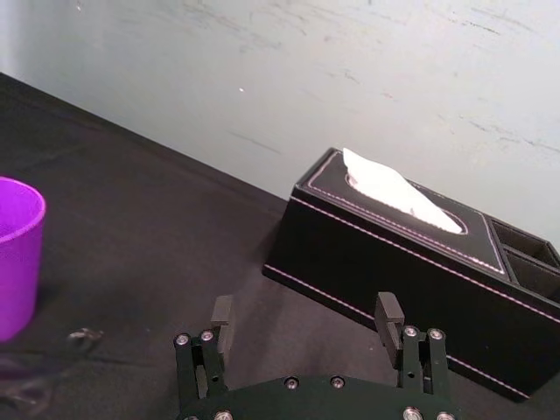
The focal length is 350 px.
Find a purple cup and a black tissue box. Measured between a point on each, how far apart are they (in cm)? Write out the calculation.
Purple cup: at (16, 254), depth ~ 16.8 cm
Black tissue box: at (398, 263), depth ~ 26.2 cm
Gap in the image plane ~ 22.0 cm
Depth gap = 26.2 - 16.8 = 9.4 cm
Straight-line distance = sqrt(gap in the image plane**2 + depth gap**2) = sqrt(22.0**2 + 9.4**2) = 23.9 cm
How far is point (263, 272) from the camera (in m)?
0.31
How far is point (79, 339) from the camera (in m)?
0.21
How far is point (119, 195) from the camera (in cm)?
34.6
